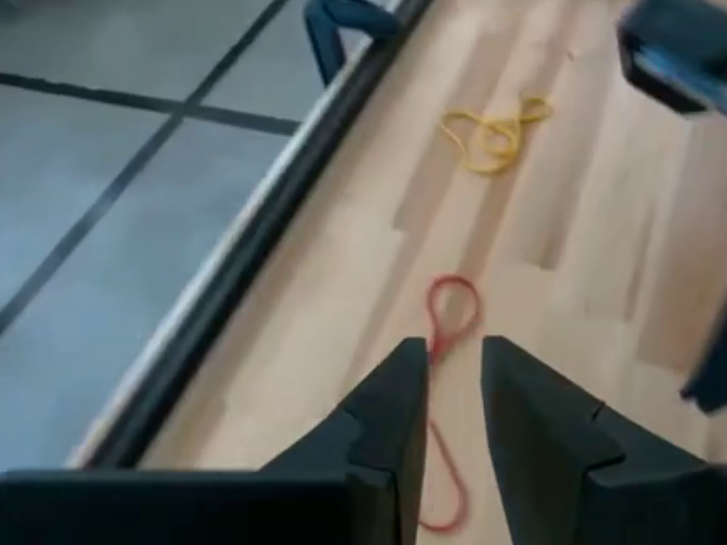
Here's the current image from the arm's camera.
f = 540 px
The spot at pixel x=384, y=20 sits forty-six centimetres from the camera.
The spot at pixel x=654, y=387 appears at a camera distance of twenty-six centimetres.
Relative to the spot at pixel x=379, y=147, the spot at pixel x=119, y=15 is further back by two hundred twenty-one centimetres.
